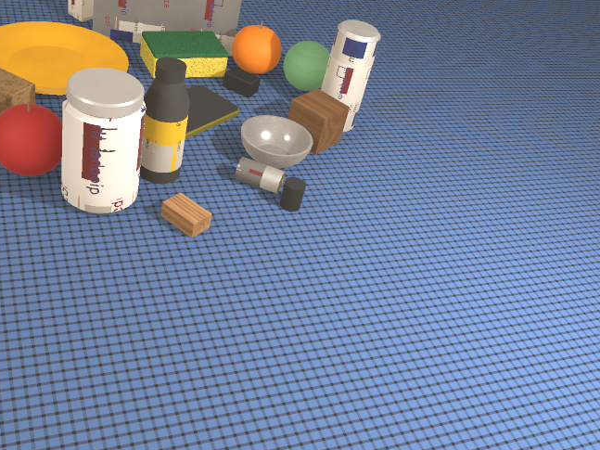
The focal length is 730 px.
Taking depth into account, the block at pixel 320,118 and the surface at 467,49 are 49.2 cm apart.
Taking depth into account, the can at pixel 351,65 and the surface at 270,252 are 27.5 cm apart.
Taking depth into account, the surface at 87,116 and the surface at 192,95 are 28.1 cm apart.
